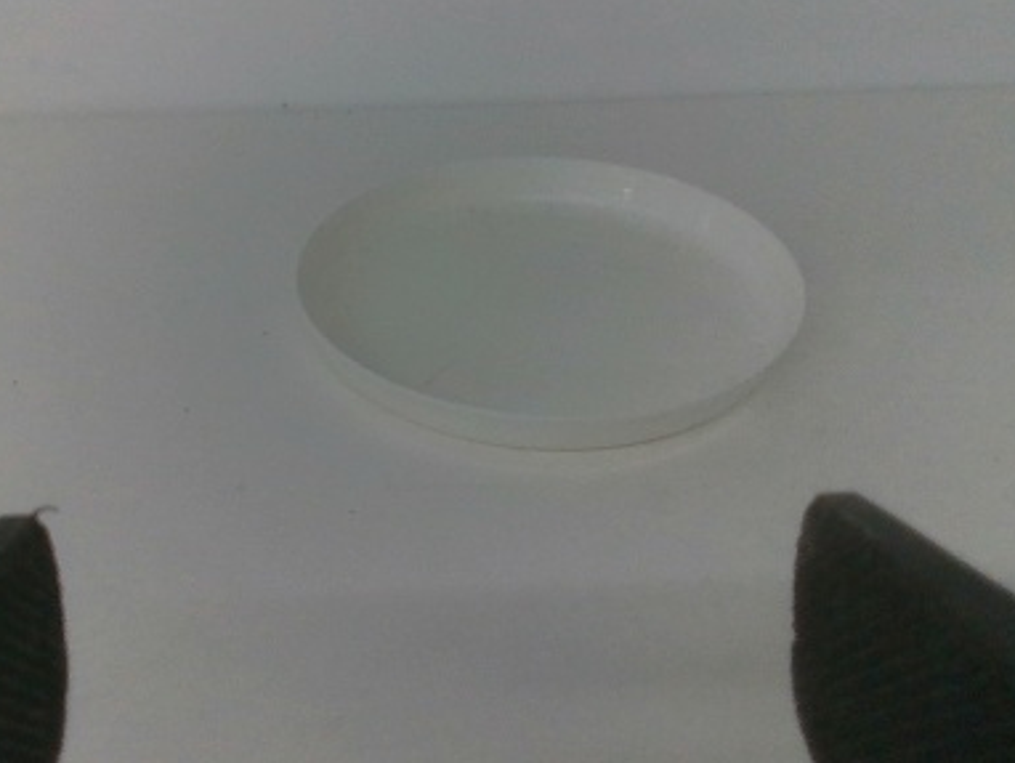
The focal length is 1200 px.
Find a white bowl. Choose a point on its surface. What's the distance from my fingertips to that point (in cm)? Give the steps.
Where the fingertips would meet: pixel (429, 598), depth ≈ 11.9 cm
White bowl: pixel (551, 299), depth ≈ 45.8 cm
Forward = object depth − fingertip depth = 45.8 − 11.9 = 33.9 cm
Right of the fingertips ≈ 5.8 cm
Down from the fingertips ≈ -2.6 cm
Distance = √(forward² + right² + down²) = √(33.9² + 5.8² + (-2.6)²) = 34.5 cm
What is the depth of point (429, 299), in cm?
45.9
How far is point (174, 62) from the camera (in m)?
0.61
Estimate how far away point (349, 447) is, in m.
0.39
